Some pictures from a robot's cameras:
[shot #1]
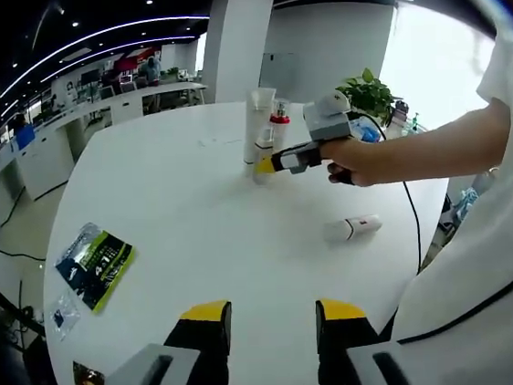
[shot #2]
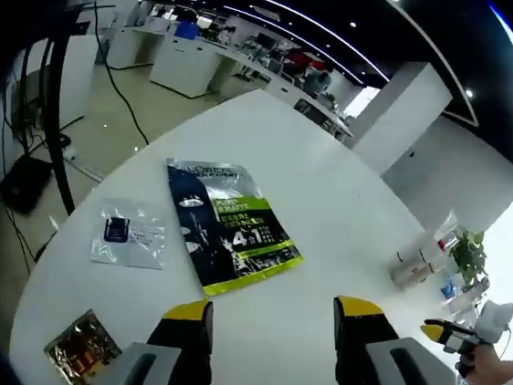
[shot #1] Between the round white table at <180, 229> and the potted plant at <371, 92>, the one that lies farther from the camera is the potted plant.
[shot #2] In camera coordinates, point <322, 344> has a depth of 136mm.
